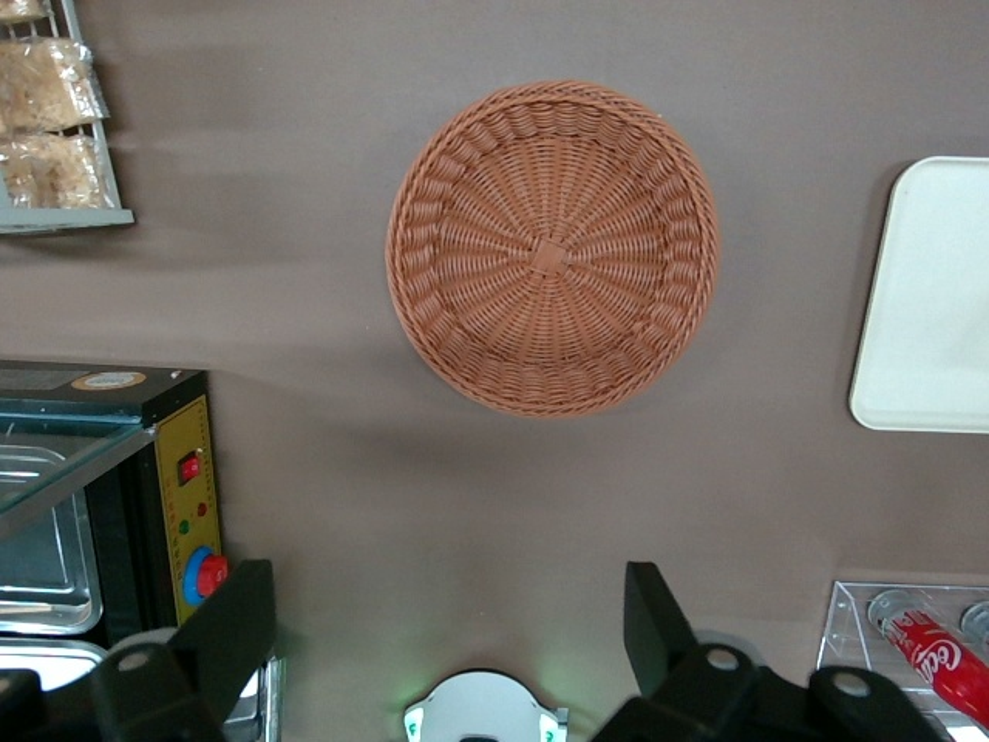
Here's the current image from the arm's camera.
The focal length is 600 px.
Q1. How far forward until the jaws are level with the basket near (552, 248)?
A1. 431 millimeters

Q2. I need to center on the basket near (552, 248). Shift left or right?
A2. right

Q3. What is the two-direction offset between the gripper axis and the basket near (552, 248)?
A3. right 66 millimeters, up 107 millimeters

